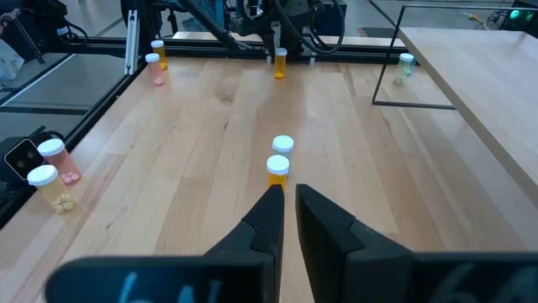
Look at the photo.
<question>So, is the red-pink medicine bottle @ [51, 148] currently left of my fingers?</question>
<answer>yes</answer>
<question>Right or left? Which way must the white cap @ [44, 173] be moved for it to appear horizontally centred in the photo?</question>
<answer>right</answer>
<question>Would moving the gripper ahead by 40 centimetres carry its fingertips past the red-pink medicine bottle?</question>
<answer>yes</answer>
